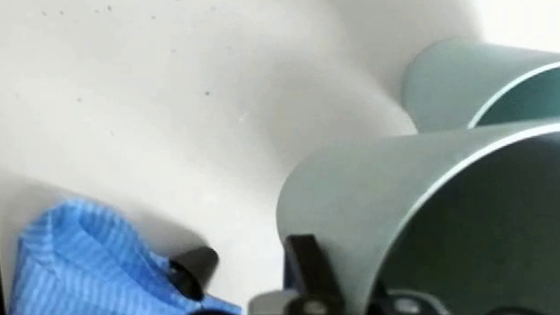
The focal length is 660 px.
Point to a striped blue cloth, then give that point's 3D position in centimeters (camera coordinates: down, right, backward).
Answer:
[86, 301], at (9.0, -12.2, -40.1)

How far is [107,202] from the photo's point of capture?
1.336ft

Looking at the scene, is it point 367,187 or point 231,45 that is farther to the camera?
point 231,45

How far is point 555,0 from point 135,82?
242mm

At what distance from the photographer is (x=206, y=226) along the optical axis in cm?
42.4

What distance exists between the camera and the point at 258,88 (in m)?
0.394

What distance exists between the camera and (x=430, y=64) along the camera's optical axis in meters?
0.372

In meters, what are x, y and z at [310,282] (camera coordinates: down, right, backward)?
(0.027, 0.006, -0.141)

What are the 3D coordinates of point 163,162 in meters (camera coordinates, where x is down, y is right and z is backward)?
(0.003, -0.072, -0.403)

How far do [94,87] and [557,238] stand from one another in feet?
0.882

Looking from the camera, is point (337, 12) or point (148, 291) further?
point (148, 291)

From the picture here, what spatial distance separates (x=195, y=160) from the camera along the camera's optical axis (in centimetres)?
40.5

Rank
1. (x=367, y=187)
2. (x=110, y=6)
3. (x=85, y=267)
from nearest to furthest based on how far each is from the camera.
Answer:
(x=367, y=187), (x=110, y=6), (x=85, y=267)

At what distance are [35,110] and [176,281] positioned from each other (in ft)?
0.451

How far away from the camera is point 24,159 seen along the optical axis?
1.273 feet

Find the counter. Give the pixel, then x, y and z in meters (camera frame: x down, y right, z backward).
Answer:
(128,83), at (-0.043, -0.088, -0.381)

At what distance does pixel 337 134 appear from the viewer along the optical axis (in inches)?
16.22

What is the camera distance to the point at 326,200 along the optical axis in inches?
7.21

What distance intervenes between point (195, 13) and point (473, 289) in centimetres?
22.4
